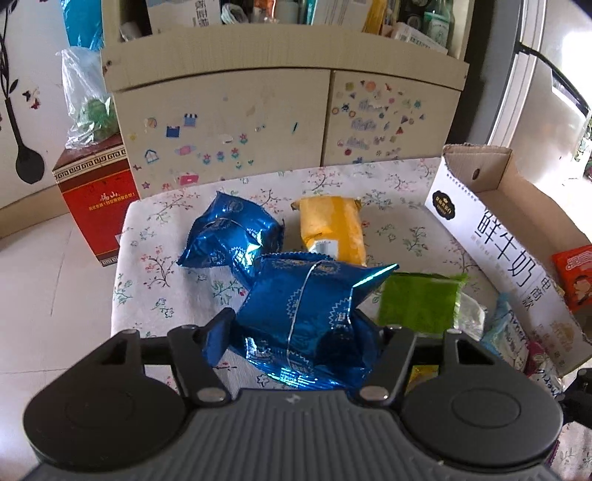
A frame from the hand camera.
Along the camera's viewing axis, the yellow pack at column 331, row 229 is 22.5 centimeters out.
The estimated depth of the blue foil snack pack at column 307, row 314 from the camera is 12.0 centimeters.
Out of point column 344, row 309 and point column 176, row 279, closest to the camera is point column 344, row 309.
